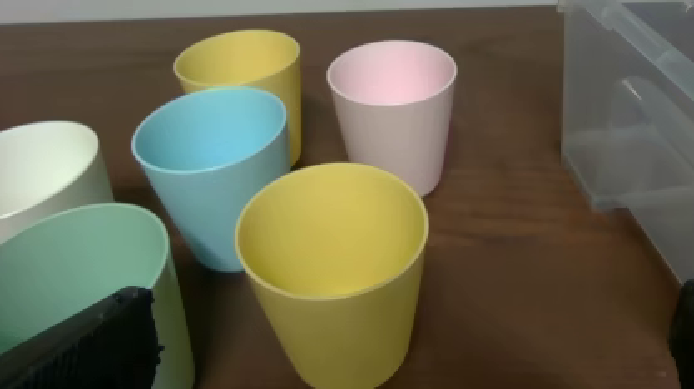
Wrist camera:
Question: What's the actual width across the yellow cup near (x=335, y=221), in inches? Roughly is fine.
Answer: About 3 inches.

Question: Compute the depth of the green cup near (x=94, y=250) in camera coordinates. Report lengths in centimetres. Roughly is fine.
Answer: About 23 centimetres.

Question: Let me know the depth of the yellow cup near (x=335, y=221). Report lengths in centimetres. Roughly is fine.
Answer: About 25 centimetres.

